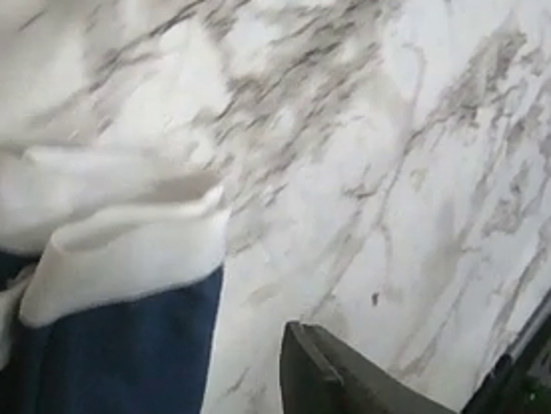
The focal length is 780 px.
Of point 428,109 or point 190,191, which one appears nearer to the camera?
point 190,191

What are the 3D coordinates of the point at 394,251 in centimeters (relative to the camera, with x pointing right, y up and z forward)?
(4.8, -1.9, 33.7)

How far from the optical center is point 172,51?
0.624ft

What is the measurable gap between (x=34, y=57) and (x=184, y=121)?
53mm

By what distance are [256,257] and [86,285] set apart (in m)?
0.104

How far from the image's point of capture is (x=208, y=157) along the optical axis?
21.2 centimetres

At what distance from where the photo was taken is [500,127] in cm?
41.6

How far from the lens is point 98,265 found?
0.476 feet

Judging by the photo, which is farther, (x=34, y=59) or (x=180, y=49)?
(x=180, y=49)

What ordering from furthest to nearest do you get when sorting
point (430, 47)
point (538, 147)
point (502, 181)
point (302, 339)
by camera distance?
1. point (538, 147)
2. point (502, 181)
3. point (430, 47)
4. point (302, 339)

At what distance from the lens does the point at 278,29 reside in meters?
0.227

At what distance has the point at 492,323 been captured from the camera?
1.602ft

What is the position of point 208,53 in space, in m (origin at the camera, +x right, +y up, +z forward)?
(-0.018, 0.039, 0.202)

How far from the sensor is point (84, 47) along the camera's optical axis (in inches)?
6.50

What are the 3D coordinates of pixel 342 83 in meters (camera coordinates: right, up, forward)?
(0.021, 0.041, 0.267)

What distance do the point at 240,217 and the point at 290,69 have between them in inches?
1.82

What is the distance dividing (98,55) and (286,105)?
8.2 centimetres

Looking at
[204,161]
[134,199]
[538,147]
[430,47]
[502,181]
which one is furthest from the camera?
[538,147]

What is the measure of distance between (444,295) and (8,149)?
0.292 m

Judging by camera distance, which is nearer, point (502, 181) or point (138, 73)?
point (138, 73)

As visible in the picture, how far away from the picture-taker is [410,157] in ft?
1.077

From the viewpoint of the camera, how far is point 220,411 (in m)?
0.245
